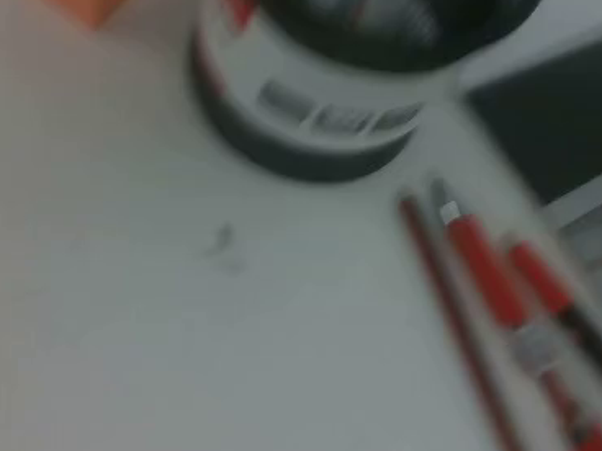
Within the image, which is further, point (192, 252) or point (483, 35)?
point (192, 252)

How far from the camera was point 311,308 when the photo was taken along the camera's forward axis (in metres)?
0.32

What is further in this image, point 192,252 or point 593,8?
point 593,8

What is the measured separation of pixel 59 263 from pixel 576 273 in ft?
0.58

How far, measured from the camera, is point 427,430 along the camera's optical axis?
316 mm

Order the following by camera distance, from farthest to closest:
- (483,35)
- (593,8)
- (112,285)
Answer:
(593,8) > (112,285) > (483,35)

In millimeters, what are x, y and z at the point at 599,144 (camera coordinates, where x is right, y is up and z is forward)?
(112, 30, 371)

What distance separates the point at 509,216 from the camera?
0.35 metres

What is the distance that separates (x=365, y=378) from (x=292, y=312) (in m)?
0.03

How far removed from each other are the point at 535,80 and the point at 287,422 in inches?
6.49

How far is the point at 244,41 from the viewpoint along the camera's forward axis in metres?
0.28

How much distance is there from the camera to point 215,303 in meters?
0.32

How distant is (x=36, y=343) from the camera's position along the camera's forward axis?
29.8cm

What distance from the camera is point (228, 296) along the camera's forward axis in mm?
317

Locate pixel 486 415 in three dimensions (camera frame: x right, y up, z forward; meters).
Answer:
(0.060, -0.062, 0.321)

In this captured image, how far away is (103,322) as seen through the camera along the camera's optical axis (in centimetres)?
30.5

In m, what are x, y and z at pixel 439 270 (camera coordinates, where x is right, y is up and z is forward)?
(0.046, -0.015, 0.331)

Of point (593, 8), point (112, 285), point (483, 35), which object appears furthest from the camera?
point (593, 8)

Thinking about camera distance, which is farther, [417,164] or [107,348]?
[417,164]

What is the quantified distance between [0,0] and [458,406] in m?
0.20

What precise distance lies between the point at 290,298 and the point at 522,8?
11.7cm

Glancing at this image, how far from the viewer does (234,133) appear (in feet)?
1.07

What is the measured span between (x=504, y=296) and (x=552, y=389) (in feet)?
0.11
